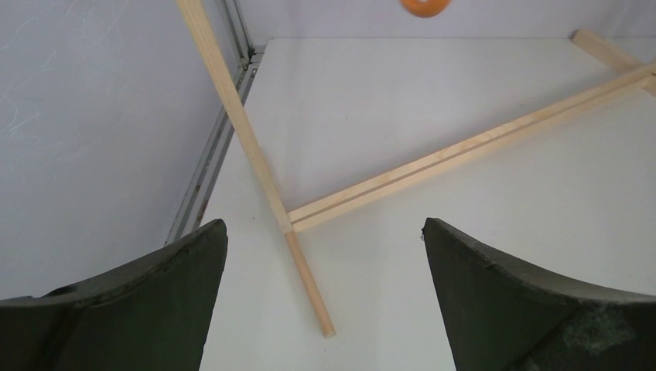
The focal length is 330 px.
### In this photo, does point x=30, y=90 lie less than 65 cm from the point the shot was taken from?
yes

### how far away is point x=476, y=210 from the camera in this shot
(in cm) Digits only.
42.4

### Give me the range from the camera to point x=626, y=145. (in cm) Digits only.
46.1

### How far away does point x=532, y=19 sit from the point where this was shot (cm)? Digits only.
58.0

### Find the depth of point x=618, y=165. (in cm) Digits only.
44.4

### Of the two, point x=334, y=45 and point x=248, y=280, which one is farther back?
point x=334, y=45

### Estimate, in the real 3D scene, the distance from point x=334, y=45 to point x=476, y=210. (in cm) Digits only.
41.9

